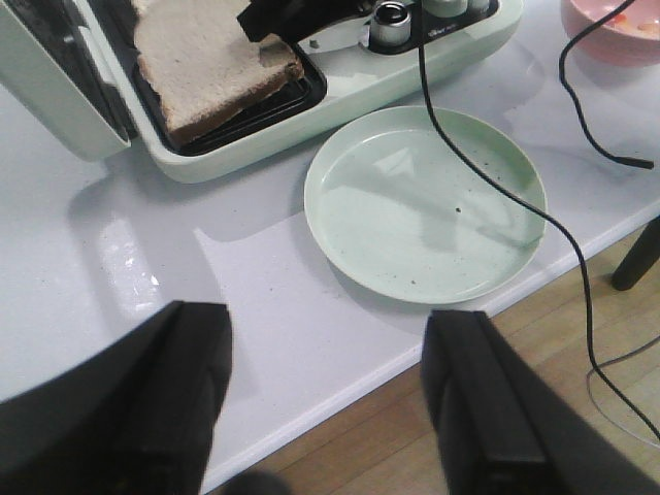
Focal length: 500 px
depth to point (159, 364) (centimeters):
9.1
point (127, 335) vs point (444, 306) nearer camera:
point (127, 335)
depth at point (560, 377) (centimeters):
109.9
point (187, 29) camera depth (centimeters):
39.3
